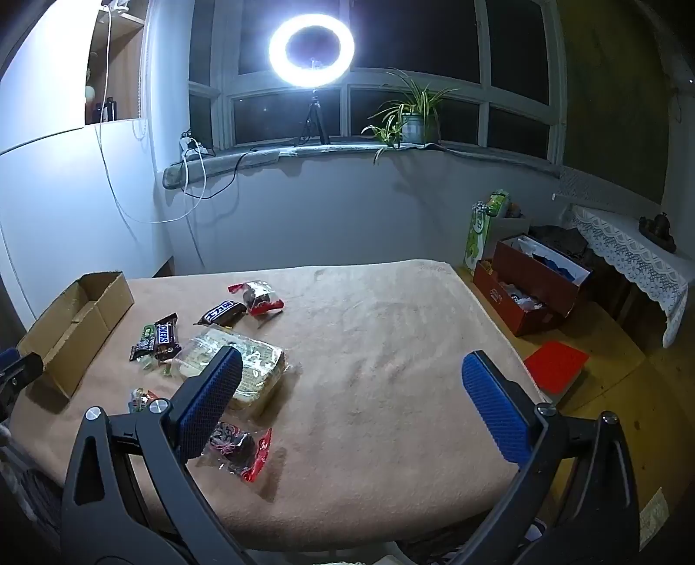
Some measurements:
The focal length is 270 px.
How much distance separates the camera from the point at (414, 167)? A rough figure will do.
Roughly 78 centimetres.
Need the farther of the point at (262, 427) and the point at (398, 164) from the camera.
Looks like the point at (398, 164).
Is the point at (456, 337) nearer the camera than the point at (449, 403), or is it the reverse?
The point at (449, 403) is in front.
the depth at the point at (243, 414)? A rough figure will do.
Depth: 22 centimetres.
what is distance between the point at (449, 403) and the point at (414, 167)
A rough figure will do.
It's about 73 centimetres.
